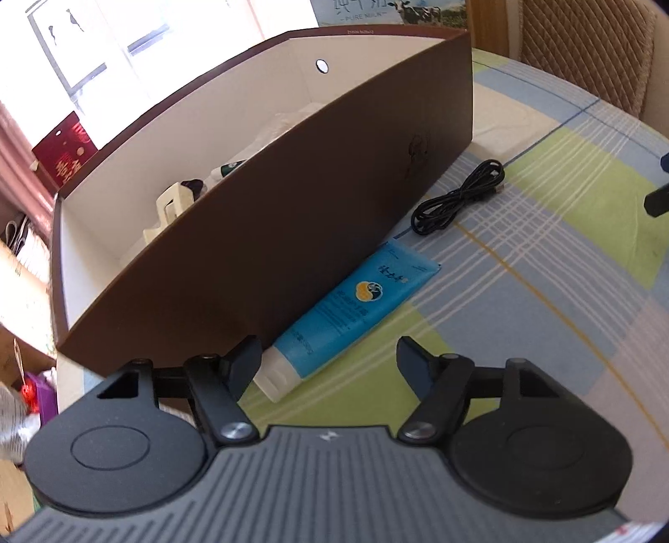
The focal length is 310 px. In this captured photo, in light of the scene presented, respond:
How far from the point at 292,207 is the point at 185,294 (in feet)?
0.21

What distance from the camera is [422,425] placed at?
6.2cm

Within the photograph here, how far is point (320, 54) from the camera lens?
323mm

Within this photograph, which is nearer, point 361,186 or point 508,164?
point 361,186

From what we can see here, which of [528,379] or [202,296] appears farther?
[202,296]

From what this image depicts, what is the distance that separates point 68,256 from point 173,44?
1.52m

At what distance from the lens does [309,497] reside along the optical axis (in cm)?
4.2

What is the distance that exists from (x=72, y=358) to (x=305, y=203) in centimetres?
13.2

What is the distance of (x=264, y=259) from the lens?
151 mm

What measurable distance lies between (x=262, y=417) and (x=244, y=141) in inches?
12.80

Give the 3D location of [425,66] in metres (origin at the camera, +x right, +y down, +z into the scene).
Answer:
(0.063, -0.130, 0.166)

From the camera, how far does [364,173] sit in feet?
0.57

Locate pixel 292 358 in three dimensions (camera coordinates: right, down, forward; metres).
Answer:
(-0.020, 0.052, 0.169)

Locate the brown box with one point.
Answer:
(292, 200)

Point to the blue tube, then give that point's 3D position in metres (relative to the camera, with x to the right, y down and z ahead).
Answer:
(351, 309), at (0.014, 0.027, 0.192)

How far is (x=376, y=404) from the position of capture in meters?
0.16

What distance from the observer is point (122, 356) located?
113 millimetres

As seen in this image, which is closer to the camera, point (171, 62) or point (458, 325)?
point (458, 325)

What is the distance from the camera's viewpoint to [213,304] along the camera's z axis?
0.457 feet
